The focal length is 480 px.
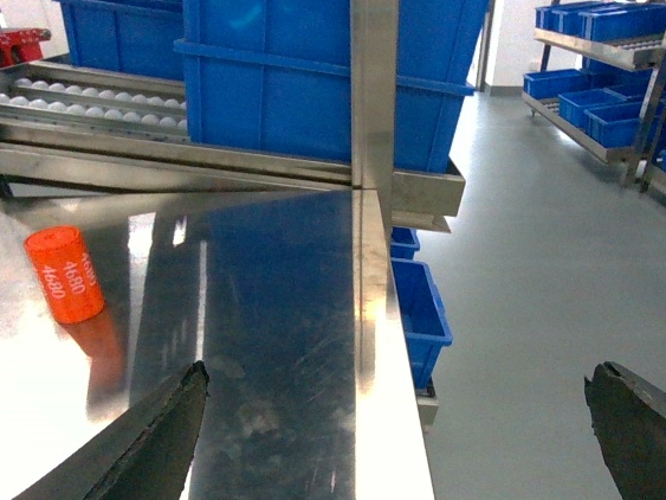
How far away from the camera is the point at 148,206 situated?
724mm

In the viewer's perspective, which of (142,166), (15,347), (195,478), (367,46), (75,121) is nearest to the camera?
(195,478)

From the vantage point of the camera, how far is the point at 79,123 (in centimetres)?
96.5

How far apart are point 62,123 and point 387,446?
918 mm

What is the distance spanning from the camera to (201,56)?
0.766 m

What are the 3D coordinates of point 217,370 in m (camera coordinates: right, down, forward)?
(-0.098, 0.103, 0.403)

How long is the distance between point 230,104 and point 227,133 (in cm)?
4.9

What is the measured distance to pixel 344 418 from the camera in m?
0.351

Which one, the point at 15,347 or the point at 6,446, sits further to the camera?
the point at 15,347

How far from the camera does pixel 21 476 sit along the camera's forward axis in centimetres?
31.7

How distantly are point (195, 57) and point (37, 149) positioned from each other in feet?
0.957

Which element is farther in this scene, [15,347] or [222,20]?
[222,20]

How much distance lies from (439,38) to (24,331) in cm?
67.1

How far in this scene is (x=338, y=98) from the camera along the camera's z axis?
78.2 centimetres

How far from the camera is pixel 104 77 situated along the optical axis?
1.164 metres

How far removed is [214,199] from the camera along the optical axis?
741 millimetres

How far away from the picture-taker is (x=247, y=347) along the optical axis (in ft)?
1.401

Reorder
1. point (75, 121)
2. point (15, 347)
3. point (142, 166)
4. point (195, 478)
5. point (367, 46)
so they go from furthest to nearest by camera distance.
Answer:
1. point (75, 121)
2. point (142, 166)
3. point (367, 46)
4. point (15, 347)
5. point (195, 478)

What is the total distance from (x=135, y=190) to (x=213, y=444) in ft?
1.862

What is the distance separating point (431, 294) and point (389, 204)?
20.73 inches

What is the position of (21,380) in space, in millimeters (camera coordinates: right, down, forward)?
(-258, 109, 397)

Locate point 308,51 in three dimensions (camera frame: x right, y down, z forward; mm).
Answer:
(-39, -310, 755)
